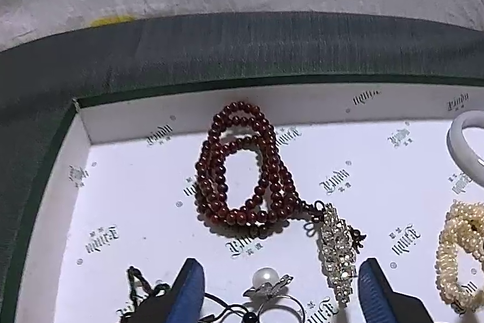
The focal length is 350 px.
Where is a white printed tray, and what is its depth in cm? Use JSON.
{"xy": [135, 223], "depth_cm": 16.2}
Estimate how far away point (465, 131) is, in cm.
21.9
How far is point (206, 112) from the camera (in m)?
0.197
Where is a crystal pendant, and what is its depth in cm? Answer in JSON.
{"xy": [336, 251], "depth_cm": 15.3}
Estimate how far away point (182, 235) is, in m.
0.159
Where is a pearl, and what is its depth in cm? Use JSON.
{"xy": [266, 279], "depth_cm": 14.2}
